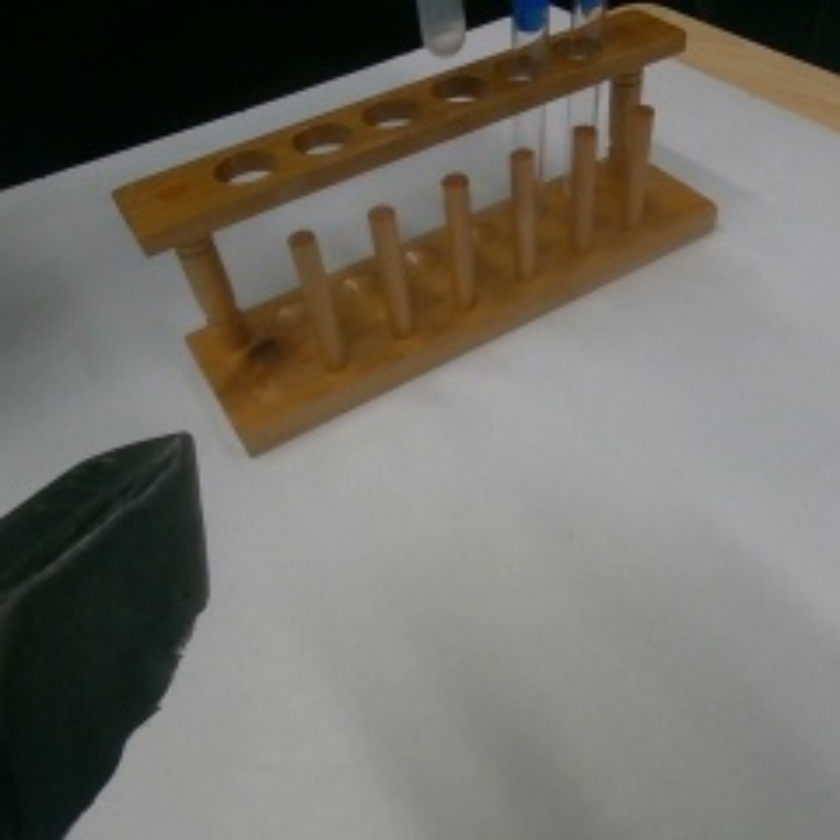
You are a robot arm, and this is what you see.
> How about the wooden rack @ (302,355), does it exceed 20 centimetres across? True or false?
false
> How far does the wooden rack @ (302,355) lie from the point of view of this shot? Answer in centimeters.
Close to 30.5 centimetres.
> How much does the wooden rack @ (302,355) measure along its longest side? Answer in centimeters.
Roughly 21.3 centimetres.
